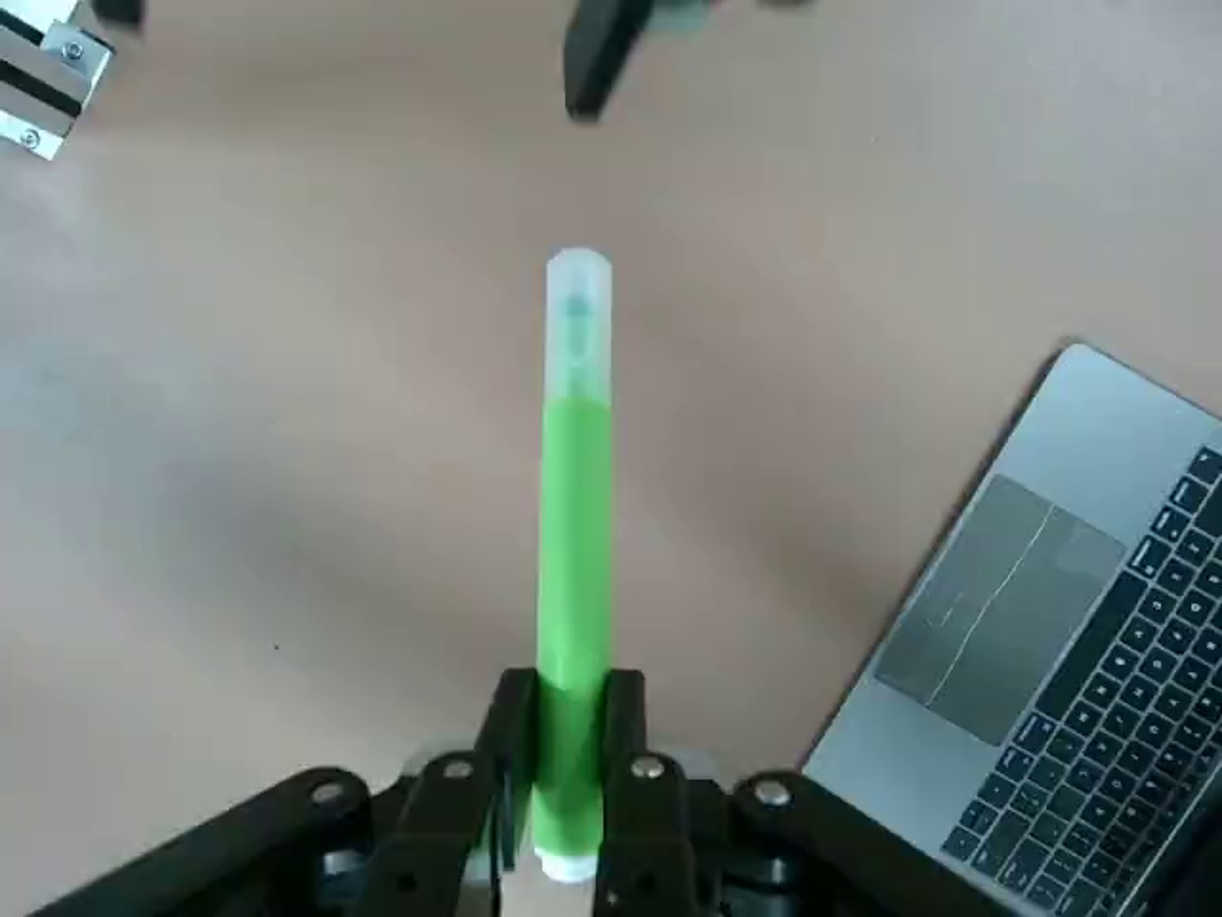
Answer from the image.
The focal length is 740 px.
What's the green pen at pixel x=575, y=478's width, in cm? 1.4 cm
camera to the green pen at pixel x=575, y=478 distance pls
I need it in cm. 14.6 cm
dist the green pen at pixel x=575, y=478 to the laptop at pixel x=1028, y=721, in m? 0.392 m
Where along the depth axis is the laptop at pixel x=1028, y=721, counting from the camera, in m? 0.419 m
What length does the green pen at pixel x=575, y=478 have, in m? 0.128 m
